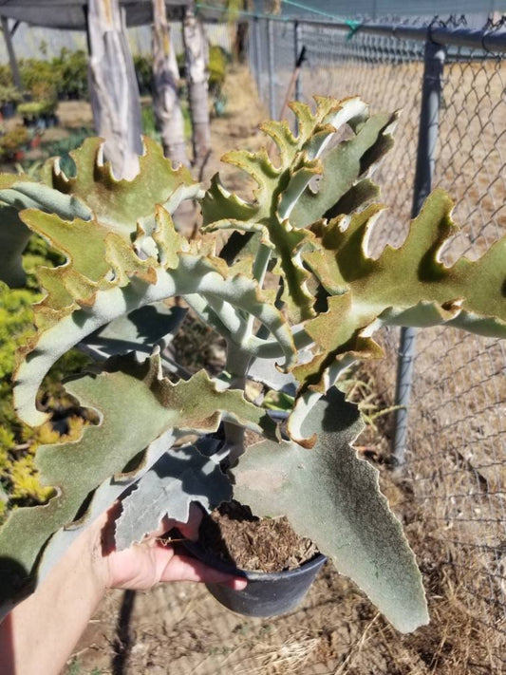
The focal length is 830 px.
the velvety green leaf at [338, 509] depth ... 79.1 cm
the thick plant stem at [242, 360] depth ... 88.8 cm
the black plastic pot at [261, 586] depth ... 110.6 cm
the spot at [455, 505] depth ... 142.0 cm
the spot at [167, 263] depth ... 70.1 cm
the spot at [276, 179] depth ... 78.7 cm
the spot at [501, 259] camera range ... 71.7 cm
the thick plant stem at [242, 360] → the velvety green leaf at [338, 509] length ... 19.3 cm
